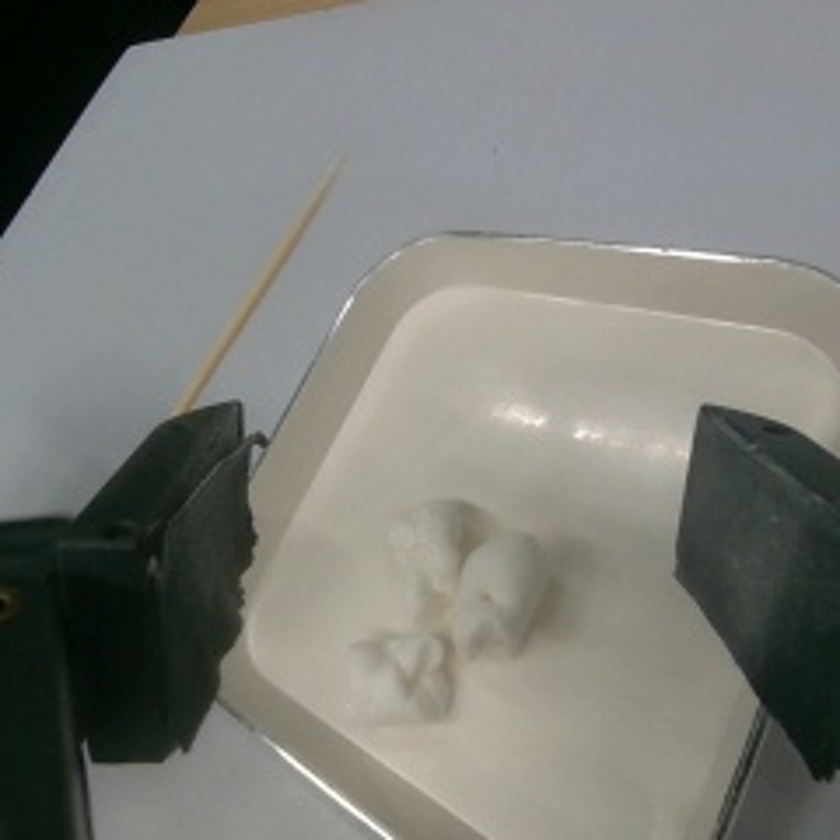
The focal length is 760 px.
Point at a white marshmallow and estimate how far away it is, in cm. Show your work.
Position in the image: (502, 582)
Opposite edges: (473, 656), (522, 532)
Apparent size = sqrt((522 - 473)^2 + (656 - 532)^2) = 133 px
Physical size ≈ 3.0 cm
Distance = focal length * physical size / apparent size = 760 * 3.0 / 133 = 17.1 cm
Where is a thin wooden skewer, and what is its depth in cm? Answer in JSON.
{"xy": [327, 183], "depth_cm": 31.7}
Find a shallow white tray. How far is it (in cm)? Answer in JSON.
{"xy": [523, 362], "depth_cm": 22.0}
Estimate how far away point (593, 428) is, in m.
0.198
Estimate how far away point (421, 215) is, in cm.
27.6
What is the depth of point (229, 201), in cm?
35.3
